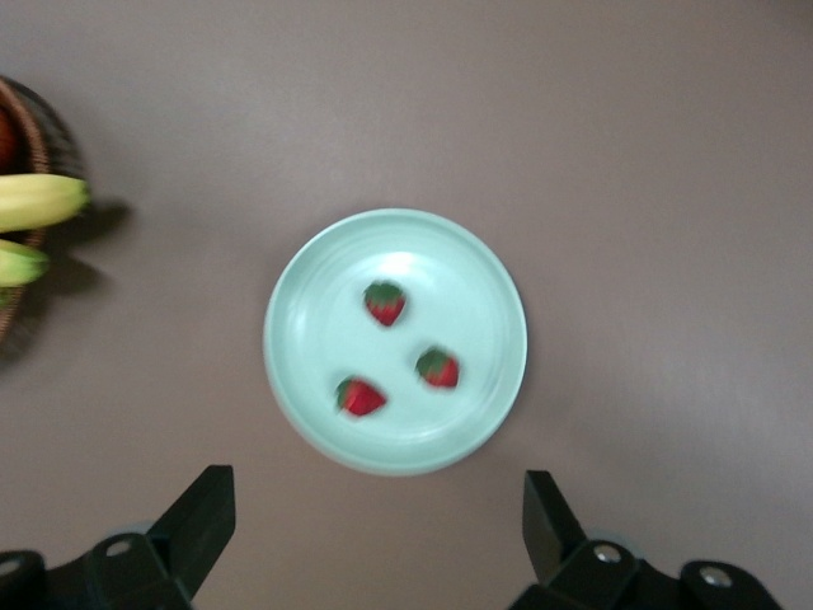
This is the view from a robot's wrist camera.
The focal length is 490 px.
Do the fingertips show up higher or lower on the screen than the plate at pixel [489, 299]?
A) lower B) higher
A

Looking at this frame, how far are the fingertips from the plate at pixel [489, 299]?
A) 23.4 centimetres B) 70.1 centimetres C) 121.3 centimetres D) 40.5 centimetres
A

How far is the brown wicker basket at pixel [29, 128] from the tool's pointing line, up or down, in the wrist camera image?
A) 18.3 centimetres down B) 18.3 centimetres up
B

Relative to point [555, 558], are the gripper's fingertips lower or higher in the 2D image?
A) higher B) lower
A

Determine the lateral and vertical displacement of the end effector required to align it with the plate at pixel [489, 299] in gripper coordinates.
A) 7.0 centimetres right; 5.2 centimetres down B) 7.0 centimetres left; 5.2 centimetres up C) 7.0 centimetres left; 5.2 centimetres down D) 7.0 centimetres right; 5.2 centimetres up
D

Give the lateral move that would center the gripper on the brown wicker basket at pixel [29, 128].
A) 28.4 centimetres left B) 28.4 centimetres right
A

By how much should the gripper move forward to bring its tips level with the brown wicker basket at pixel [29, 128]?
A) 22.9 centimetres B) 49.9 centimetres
A

